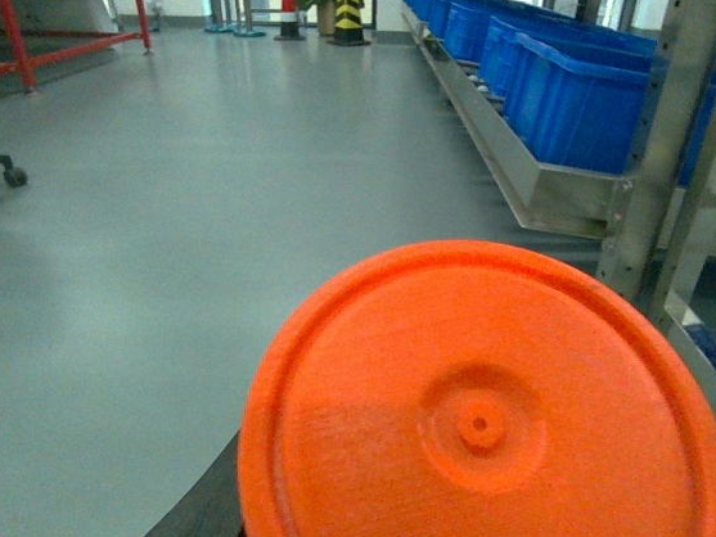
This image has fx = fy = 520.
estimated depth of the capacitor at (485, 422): 7.0cm
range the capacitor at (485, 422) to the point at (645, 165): 77.2cm
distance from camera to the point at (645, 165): 71.4cm
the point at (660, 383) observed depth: 6.6cm
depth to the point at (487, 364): 7.1cm
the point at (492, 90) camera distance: 130.1cm
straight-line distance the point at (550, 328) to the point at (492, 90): 135.3cm
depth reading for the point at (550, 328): 6.9cm
